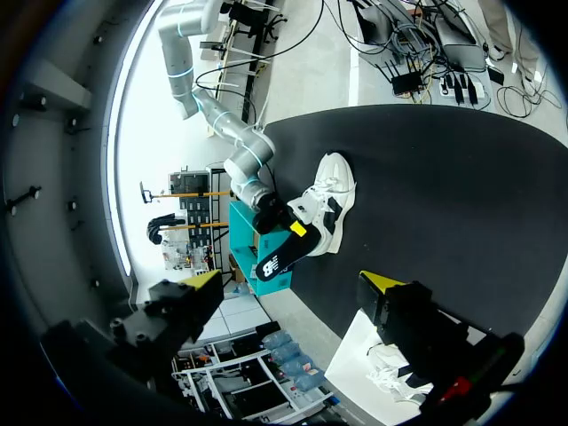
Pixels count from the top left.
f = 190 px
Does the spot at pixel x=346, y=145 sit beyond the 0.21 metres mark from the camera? yes
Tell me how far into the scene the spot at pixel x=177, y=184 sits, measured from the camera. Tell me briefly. Roughly 2.57 metres from the viewpoint.
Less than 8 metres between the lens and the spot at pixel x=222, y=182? yes
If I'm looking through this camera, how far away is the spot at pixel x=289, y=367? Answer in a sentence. I'd say 1.78 metres.
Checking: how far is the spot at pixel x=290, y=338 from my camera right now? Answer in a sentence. It's about 2.30 metres away.
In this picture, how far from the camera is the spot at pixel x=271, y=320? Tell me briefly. 2.80 metres from the camera.
